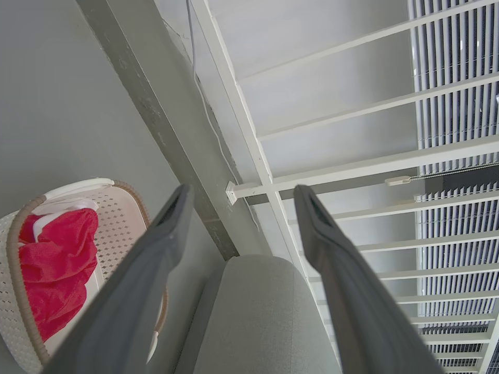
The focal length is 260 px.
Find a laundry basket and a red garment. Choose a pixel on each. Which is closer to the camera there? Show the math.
Laundry basket: pixel (122, 213), depth ~ 46.8 cm
Red garment: pixel (58, 260), depth ~ 34.3 cm
Compare the depths: 34.3 < 46.8
Closer to the camera: red garment
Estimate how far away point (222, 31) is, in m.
0.89
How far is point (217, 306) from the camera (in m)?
0.67
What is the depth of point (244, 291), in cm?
67.8
